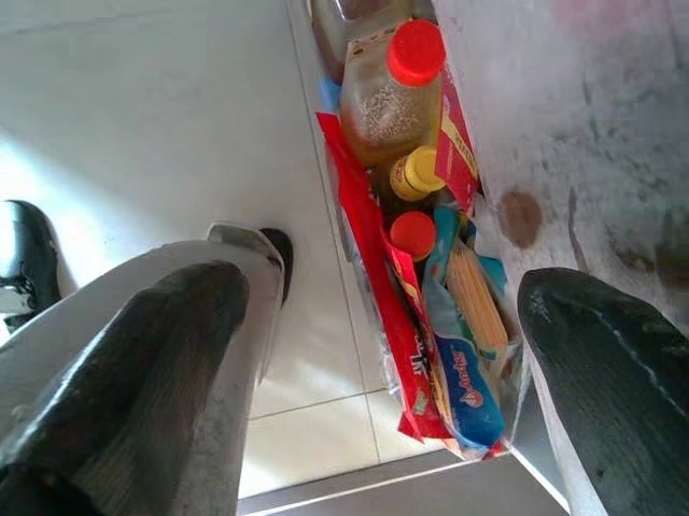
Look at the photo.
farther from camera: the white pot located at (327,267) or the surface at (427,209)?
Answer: Can't see any white pot
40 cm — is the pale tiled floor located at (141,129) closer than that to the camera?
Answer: No
